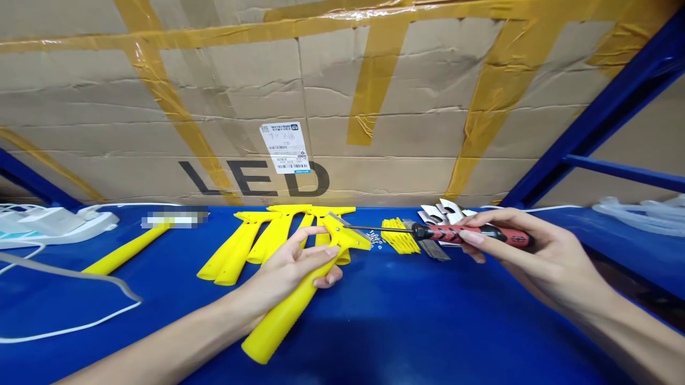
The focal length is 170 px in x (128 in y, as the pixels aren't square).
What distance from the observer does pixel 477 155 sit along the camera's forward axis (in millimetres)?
349

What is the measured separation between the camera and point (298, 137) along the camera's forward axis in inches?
11.99

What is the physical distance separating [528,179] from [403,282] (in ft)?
1.255

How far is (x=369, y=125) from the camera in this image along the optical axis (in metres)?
0.290

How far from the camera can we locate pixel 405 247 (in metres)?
0.307

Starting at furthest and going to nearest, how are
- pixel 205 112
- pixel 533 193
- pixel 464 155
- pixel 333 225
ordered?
pixel 533 193 → pixel 464 155 → pixel 205 112 → pixel 333 225

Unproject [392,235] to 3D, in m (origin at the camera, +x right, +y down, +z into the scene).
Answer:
(0.093, 0.106, 0.325)

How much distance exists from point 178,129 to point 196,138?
31 mm

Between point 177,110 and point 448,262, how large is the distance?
561mm

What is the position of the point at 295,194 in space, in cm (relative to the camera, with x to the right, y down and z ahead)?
(-11.7, 0.5, 40.4)

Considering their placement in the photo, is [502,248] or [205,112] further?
[205,112]

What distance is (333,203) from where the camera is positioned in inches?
16.77

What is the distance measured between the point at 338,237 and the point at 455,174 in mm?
309

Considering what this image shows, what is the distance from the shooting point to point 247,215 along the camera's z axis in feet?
1.179

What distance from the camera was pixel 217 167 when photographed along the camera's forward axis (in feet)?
1.168

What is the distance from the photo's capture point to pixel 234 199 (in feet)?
1.388

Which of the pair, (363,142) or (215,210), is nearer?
(363,142)

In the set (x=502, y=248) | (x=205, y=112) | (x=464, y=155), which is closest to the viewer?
(x=502, y=248)

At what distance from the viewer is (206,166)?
357 mm

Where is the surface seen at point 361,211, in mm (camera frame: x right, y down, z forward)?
(43, 60, 406)

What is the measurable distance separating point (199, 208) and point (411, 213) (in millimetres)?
551

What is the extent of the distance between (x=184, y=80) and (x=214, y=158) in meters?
0.170
